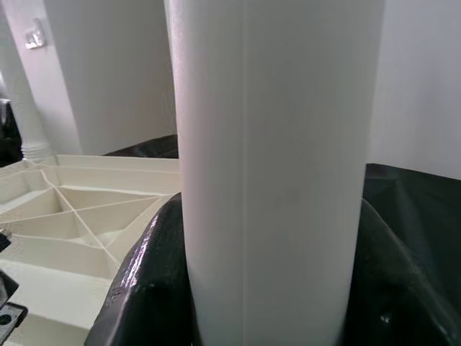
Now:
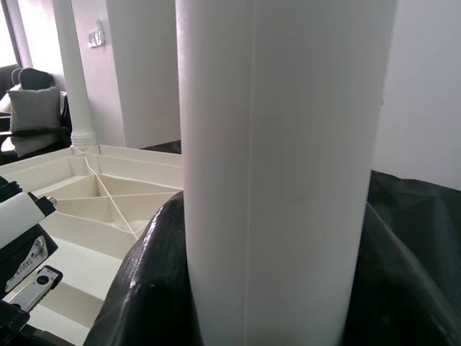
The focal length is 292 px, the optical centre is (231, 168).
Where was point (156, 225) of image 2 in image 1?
on the gripper
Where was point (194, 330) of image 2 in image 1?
on the gripper
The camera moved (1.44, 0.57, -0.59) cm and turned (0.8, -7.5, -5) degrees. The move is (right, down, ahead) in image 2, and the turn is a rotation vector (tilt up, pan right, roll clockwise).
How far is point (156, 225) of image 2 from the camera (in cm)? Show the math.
Same point in image 1: it moves with the camera, so can't triangulate
Depth ≈ 6.3 cm
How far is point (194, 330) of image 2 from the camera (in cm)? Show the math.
Same point in image 1: it moves with the camera, so can't triangulate
Depth ≈ 6.0 cm
